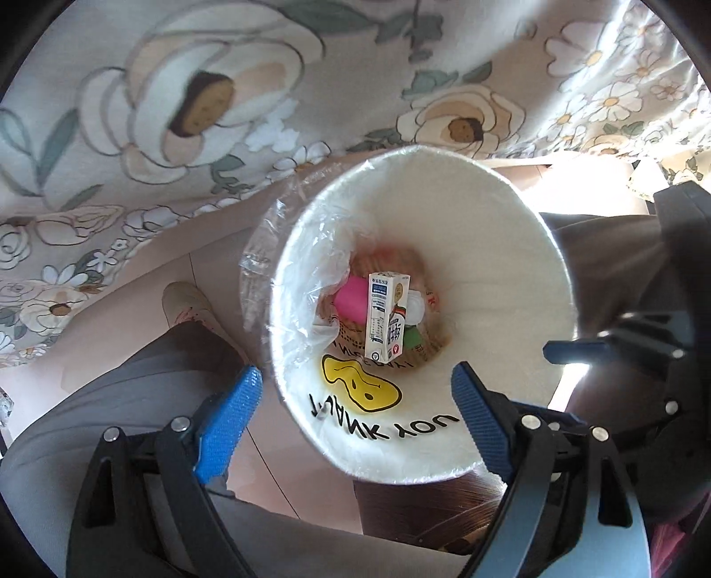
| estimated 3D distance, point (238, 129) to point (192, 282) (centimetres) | 41.5 |
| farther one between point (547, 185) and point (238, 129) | point (547, 185) |
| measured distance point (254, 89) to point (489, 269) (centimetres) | 27.8 |
